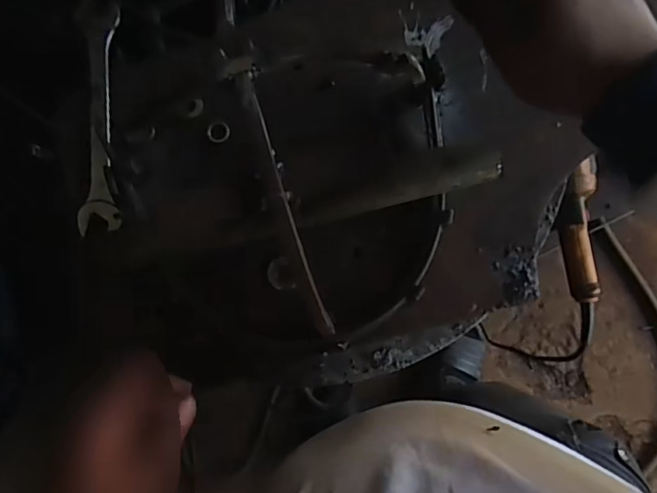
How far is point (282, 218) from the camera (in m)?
0.332
